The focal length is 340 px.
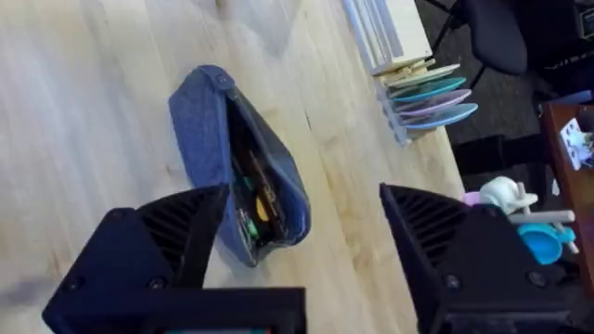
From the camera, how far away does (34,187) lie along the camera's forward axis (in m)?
0.330

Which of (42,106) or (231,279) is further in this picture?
(231,279)

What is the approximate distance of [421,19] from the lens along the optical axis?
214.6 centimetres

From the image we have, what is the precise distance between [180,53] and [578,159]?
1.458 metres

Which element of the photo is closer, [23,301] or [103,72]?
[23,301]

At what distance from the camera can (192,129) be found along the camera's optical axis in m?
0.363

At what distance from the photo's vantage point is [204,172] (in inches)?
14.21

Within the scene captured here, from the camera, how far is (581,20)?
2.525 metres

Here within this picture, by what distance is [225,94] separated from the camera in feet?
1.129

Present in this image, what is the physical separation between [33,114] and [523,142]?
61.25 inches

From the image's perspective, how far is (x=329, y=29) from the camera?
561 mm

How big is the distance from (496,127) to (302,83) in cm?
242.9

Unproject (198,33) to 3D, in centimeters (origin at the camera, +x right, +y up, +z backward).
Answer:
(-13.3, 16.7, -44.0)

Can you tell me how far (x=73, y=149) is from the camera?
35.1 centimetres

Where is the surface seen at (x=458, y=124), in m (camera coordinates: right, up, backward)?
(1.038, 0.246, -2.231)

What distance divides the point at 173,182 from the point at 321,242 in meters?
0.221

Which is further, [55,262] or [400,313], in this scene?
[400,313]

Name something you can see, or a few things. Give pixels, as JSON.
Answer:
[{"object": "bag", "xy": [232, 152]}]
